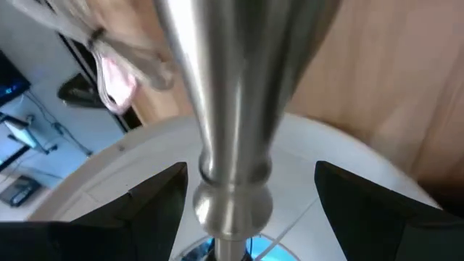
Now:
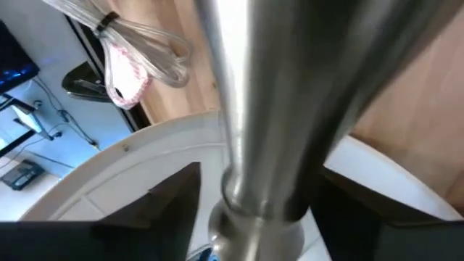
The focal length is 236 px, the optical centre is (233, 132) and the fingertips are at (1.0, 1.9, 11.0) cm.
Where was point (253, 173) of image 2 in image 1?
[221, 150]
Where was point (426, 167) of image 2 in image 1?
[391, 146]
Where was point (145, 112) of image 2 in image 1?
[138, 116]
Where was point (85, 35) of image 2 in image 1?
[78, 49]
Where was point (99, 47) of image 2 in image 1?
[91, 59]
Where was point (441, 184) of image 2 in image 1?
[405, 160]
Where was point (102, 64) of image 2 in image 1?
[95, 74]
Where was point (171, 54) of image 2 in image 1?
[157, 60]
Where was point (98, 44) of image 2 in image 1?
[90, 57]
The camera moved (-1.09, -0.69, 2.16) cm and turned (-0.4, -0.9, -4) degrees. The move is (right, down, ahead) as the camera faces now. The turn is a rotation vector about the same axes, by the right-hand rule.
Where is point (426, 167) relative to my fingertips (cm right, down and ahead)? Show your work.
Match in image 1: (391, 146)
Lens distortion: small
Without the rotation = (391, 146) rotated by (0.4, 0.9, 4) degrees = (395, 156)
Shift in x = 395 - 426 = -31 px
Pixels from centre = 395 - 233 = 162 px
Depth = (focal length * move right - pixels from centre * move ahead) / shift = (236 * (-1.09) - 162 * 2.16) / (-31) = (-257.24 - 349.92) / (-31) = -607.16 / (-31) = 19.6 cm
Right of the camera: about 16.3 cm
Down from the camera: about 2.9 cm
Offset = (right, down, depth) - fingertips = (16.3, 2.9, 19.6) - (1.0, 1.9, 11.0) = (15.3, 1.0, 8.6) cm
Between the fingers? no
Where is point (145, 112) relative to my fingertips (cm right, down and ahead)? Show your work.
Match in image 1: (138, 116)
Lens distortion: small
Without the rotation = (138, 116) rotated by (0.4, 0.9, 4) degrees = (144, 108)
Shift in y = 108 - 112 = -4 px, too small to triangulate
Depth by eye: about 29.9 cm
Right of the camera = (x - centre x) * depth / focal length = (145 - 233) * 29.9 / 236 = -11.1 cm
Down from the camera = (y - centre y) * depth / focal length = (112 - 132) * 29.9 / 236 = -2.5 cm
Offset = (right, down, depth) - fingertips = (-11.1, -2.5, 29.9) - (1.0, 1.9, 11.0) = (-12.1, -4.4, 18.9) cm
Between the fingers? no
